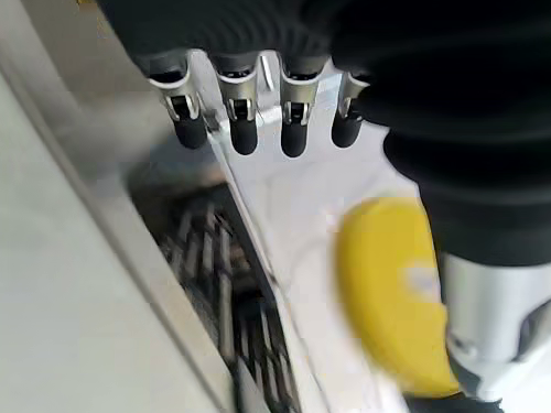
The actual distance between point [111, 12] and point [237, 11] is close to 2.6 centimetres.
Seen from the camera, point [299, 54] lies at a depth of 8.1 centimetres.
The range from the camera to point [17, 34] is 8.7 centimetres.
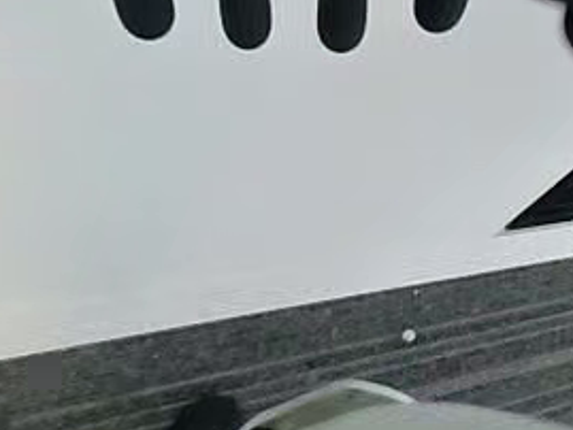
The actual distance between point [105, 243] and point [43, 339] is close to 12.7 centimetres.
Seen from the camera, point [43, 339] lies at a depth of 51.7 centimetres.
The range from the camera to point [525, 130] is 42.4 centimetres.
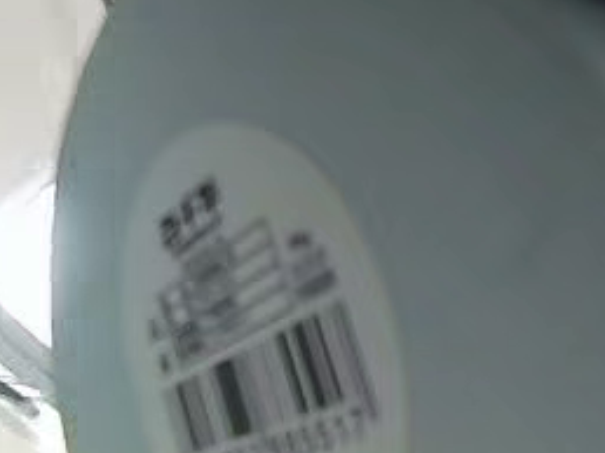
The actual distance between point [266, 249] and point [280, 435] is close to 1.7 centimetres.
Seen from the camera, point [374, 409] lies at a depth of 6.0 centimetres.
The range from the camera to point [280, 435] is 6.7 centimetres.
